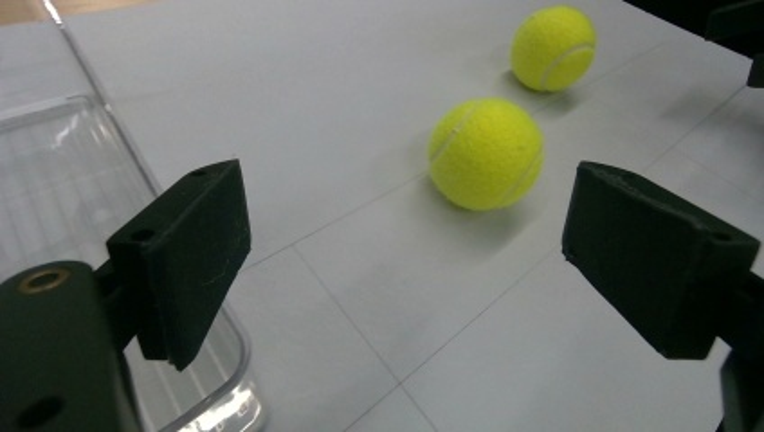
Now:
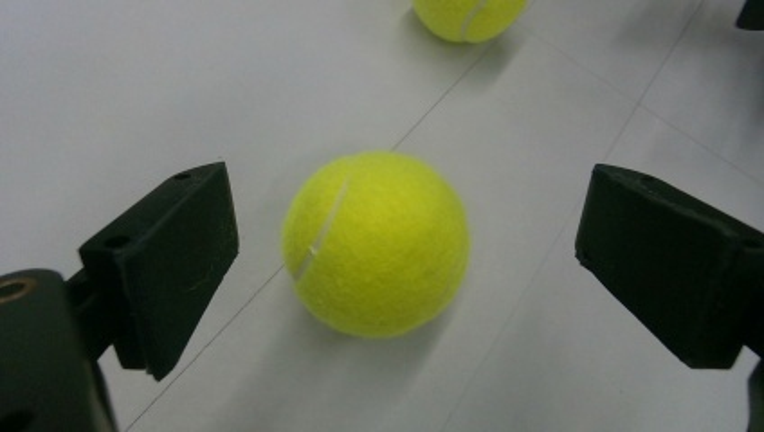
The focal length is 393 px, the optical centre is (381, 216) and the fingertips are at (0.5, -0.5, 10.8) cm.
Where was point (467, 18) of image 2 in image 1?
[547, 70]
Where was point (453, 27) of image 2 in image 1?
[536, 77]
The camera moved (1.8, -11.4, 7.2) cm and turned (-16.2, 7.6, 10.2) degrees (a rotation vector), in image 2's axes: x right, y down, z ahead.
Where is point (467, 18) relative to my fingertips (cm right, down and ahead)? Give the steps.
Same point in image 1: (547, 70)
Lens distortion: small
Corrected for the turn = (547, 70) rotated by (16.2, -7.6, -10.2) degrees = (469, -92)
Shift in y = -92 - 18 = -110 px
Pixels from centre = -92 - 216 = -308 px
Depth = (focal length × move down - pixels from centre × move ahead) / shift = (393 × (-11.4) - (-308) × 7.2) / (-110) = (-4480.2 - (-2217.6)) / (-110) = -2262.6 / (-110) = 20.6 cm
Right of the camera = (x - centre x) × depth / focal length = (467 - 381) × 20.6 / 393 = 4.5 cm
Down from the camera = (y - centre y) × depth / focal length = (18 - 216) × 20.6 / 393 = -10.4 cm
From the fingertips = (right, down, depth) - fingertips = (4.5, -10.4, 20.6) - (0.5, -0.5, 10.8) = (4.0, -9.9, 9.8) cm
If I closed now, would that point be between the fingertips? no
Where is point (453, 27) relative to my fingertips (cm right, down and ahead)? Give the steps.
Same point in image 1: (536, 77)
Lens distortion: small
Corrected for the turn = (536, 77) rotated by (16.2, -7.6, -10.2) degrees = (458, -82)
Shift in y = -82 - 27 = -109 px
Pixels from centre = -82 - 216 = -298 px
Depth = (focal length × move down - pixels from centre × move ahead) / shift = (393 × (-11.4) - (-298) × 7.2) / (-109) = (-4480.2 - (-2145.6)) / (-109) = -2334.6 / (-109) = 21.4 cm
Right of the camera = (x - centre x) × depth / focal length = (453 - 381) × 21.4 / 393 = 3.9 cm
Down from the camera = (y - centre y) × depth / focal length = (27 - 216) × 21.4 / 393 = -10.3 cm
From the fingertips = (right, down, depth) - fingertips = (3.9, -10.3, 21.4) - (0.5, -0.5, 10.8) = (3.4, -9.8, 10.6) cm
If I closed now, would that point be between the fingertips? no
